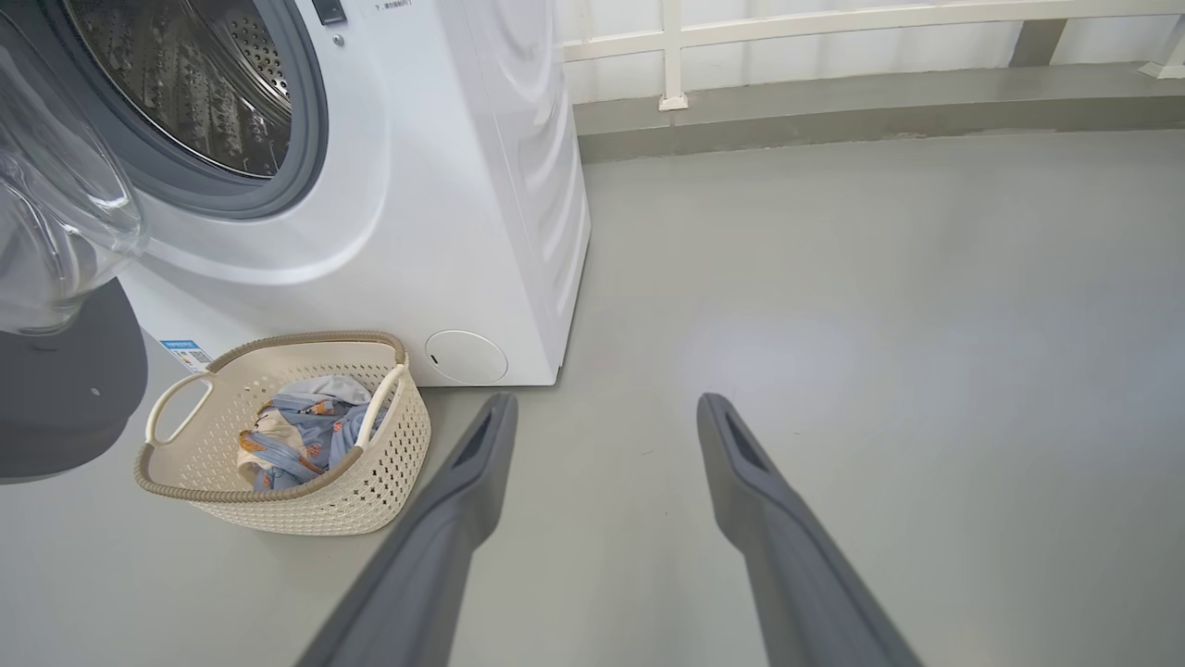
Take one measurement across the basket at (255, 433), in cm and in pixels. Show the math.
Actual size ≈ 30.1 cm
Opposite edges: (146, 433), (430, 433)
Apparent size = 430 - 146 = 284 px
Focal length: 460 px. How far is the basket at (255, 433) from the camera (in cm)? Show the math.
Distance = focal length * actual size / apparent size = 460 * 30.1 / 284 = 48.8 cm
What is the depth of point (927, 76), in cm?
108.6
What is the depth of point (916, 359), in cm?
56.5
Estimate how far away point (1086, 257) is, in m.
0.645
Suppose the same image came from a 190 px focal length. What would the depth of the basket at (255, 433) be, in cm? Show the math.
Distance = focal length * actual size / apparent size = 190 * 30.1 / 284 = 20.1 cm
